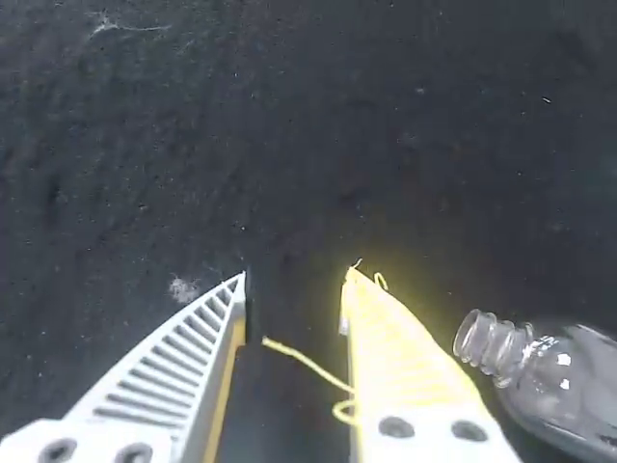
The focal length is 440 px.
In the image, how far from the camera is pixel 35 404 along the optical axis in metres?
0.15

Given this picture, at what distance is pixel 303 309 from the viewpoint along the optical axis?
171mm

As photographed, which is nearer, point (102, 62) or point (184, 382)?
point (184, 382)

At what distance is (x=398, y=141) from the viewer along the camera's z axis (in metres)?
0.21

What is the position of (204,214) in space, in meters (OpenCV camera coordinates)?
(-0.039, -0.005, 0.186)

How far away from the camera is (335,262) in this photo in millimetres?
179

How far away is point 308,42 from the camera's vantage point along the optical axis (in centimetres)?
22.9

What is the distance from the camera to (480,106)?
21.7 centimetres

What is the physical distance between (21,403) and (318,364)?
105mm

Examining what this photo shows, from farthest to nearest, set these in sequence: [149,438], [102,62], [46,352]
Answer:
[102,62] → [46,352] → [149,438]

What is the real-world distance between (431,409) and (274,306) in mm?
97

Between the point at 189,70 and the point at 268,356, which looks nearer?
the point at 268,356

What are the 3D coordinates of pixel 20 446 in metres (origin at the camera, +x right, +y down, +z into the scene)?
(-0.043, 0.035, 0.068)

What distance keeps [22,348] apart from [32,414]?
0.02 metres

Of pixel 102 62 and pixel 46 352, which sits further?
pixel 102 62

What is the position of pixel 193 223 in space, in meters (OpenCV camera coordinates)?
(-0.043, -0.001, 0.184)

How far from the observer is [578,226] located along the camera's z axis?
0.19 m

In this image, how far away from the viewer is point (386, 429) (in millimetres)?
77

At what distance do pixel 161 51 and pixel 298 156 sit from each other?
91 millimetres

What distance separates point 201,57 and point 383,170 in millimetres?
108

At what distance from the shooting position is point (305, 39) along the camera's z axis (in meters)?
0.23

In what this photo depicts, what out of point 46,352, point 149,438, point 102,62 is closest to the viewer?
point 149,438

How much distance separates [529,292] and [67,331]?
7.10 inches
